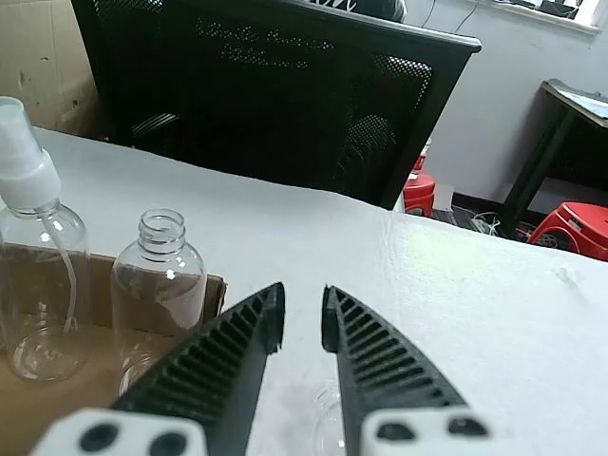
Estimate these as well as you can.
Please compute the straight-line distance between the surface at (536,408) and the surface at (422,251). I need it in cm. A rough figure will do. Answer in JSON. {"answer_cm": 17}
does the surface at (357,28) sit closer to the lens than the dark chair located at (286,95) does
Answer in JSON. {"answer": true}
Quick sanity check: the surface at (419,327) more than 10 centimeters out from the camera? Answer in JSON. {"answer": true}
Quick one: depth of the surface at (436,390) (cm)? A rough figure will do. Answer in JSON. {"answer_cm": 9}
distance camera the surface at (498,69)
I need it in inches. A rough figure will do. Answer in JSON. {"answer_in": 79}
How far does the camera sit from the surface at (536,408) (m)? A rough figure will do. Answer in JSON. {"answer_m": 0.30}
